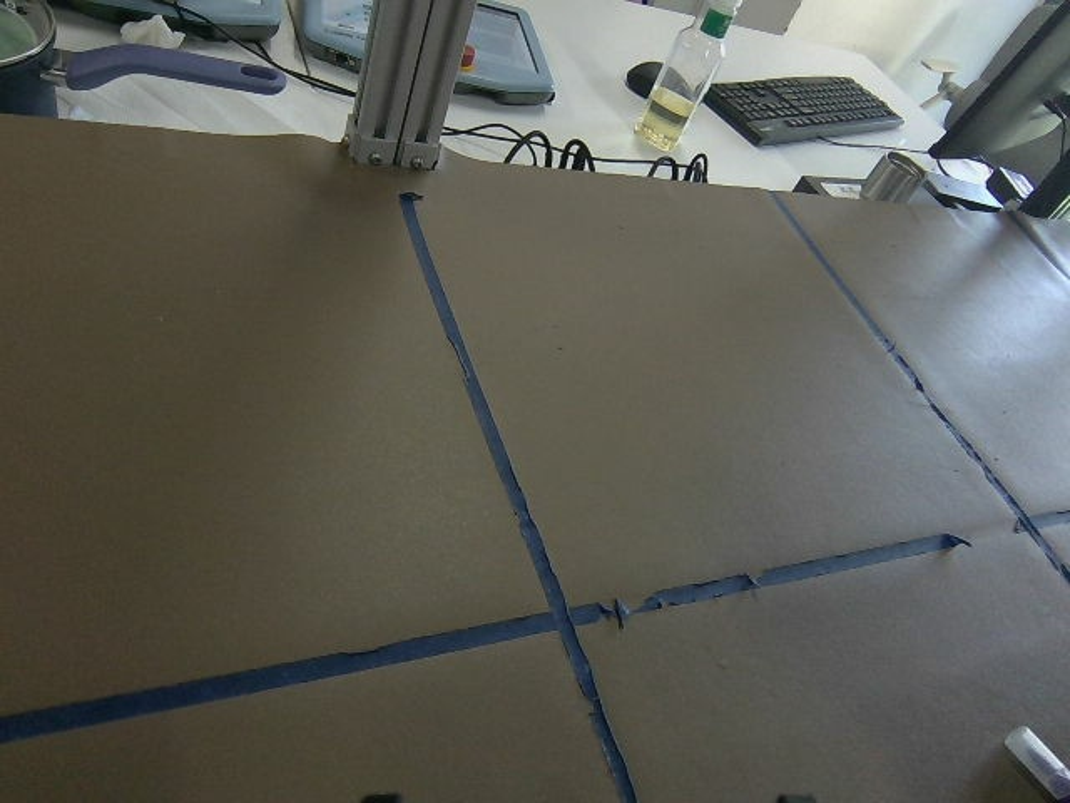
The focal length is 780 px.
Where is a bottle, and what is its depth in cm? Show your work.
Position in the image: (696, 54)
Edges: (668, 58), (711, 80)
Apparent span = sqrt((711 - 668)**2 + (80 - 58)**2) = 48 px
Real span ~ 5.9 cm
Depth = focal length * real span / apparent span = 780 * 5.9 / 48 = 95.9 cm
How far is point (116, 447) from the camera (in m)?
0.375
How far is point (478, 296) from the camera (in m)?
0.537
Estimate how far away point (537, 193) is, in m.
0.647
